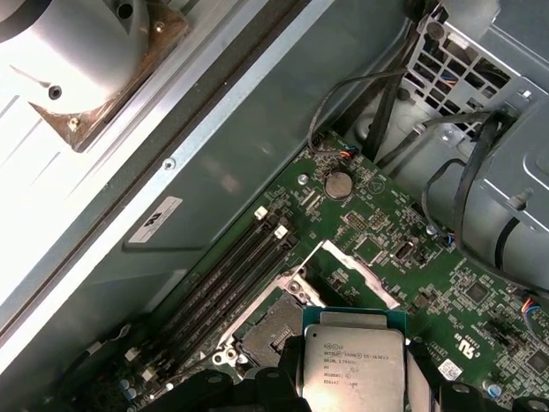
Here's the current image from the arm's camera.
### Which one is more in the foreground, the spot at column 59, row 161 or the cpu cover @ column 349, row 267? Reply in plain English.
Between the cpu cover @ column 349, row 267 and the spot at column 59, row 161, the nearer to the camera turns out to be the cpu cover @ column 349, row 267.

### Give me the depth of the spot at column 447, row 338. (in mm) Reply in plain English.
Relative to the camera, the spot at column 447, row 338 sits at a depth of 241 millimeters.

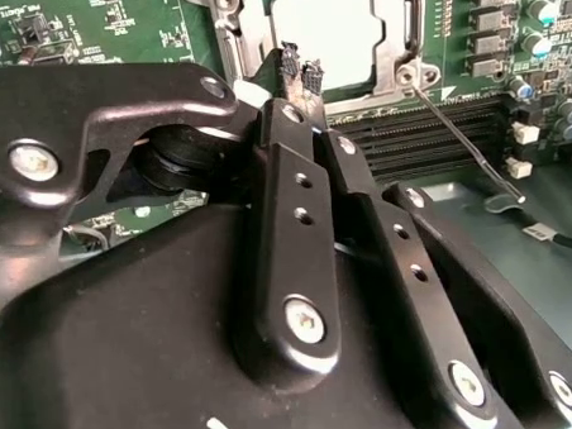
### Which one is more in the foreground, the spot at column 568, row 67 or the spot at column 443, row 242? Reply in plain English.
Between the spot at column 443, row 242 and the spot at column 568, row 67, the nearer to the camera turns out to be the spot at column 443, row 242.

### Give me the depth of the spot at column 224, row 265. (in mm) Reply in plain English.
Relative to the camera, the spot at column 224, row 265 sits at a depth of 81 millimeters.

